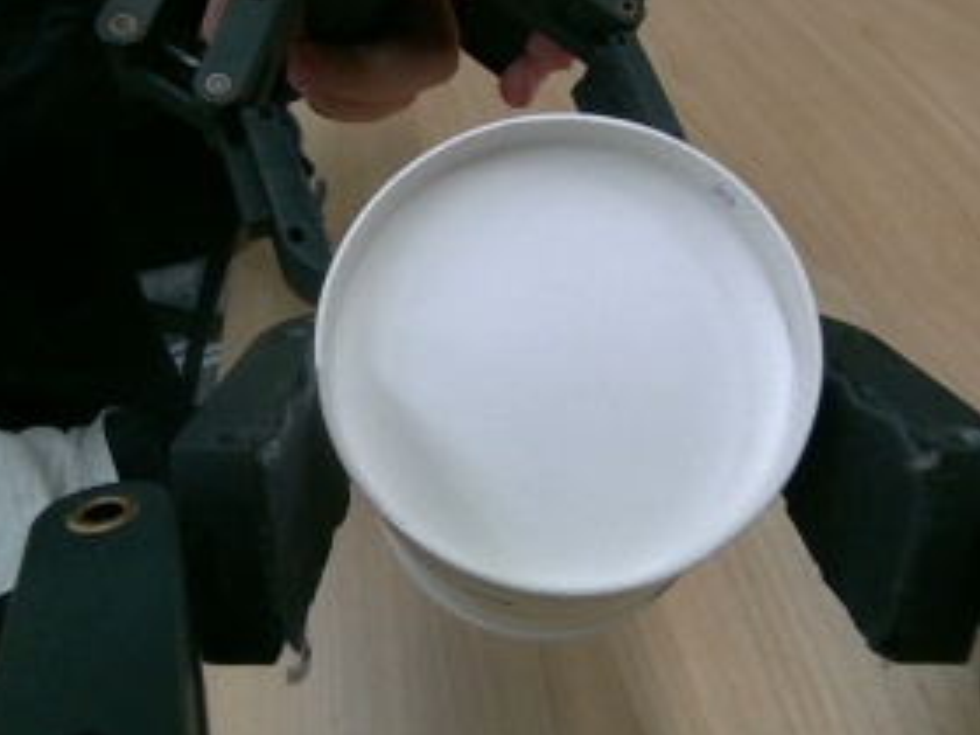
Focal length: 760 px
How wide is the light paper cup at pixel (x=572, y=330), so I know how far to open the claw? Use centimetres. 5
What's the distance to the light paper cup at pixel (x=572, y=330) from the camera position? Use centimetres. 8
